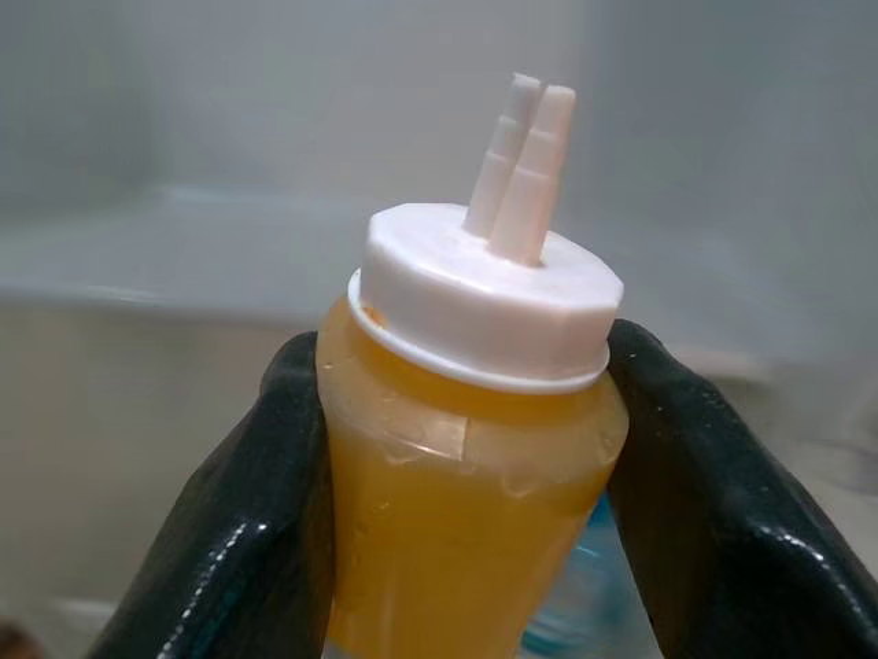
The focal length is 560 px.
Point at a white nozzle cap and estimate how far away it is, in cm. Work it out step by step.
Position in the image: (483, 298)
Edge pixels: (461, 380), (546, 88)
Size in pixels = sqrt((546 - 461)**2 + (380 - 88)**2) = 304 px
Real size ~ 3.4 cm
Distance from the camera = focal length * real size / size in pixels = 560 * 3.4 / 304 = 6.3 cm
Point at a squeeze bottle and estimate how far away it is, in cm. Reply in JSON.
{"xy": [476, 419], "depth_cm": 6.2}
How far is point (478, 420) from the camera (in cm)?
6.2
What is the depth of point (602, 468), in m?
0.068
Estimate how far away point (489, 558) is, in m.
0.068
